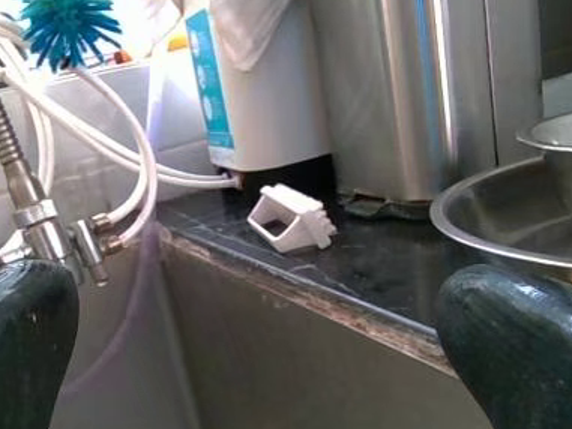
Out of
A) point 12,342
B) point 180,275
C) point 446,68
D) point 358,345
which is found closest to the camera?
point 12,342

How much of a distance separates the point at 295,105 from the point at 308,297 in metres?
0.18

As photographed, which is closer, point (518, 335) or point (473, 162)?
point (518, 335)

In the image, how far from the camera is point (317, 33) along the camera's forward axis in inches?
14.98

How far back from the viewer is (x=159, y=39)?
0.49 meters

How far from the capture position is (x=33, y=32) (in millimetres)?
332

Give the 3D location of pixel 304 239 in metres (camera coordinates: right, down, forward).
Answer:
(0.009, 0.015, 0.332)

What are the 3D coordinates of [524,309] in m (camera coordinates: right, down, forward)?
(0.032, 0.013, 0.082)

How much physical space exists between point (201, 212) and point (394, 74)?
184 mm

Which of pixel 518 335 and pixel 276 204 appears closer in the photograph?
pixel 518 335

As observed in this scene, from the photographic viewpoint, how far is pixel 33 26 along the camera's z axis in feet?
1.09

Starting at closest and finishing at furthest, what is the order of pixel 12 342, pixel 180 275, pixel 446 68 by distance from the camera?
pixel 12 342, pixel 446 68, pixel 180 275

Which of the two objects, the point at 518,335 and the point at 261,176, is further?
the point at 261,176

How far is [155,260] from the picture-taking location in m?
0.46

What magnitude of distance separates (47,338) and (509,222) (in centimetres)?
25.4

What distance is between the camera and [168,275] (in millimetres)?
449

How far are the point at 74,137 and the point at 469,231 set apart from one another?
0.31 metres

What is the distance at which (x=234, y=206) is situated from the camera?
0.45m

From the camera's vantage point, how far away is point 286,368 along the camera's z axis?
32.0cm

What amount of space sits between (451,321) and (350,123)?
28.5 cm

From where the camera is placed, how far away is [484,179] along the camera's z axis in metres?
0.30

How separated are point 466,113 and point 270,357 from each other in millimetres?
173

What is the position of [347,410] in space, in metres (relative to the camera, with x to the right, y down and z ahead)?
(0.029, 0.093, 0.278)
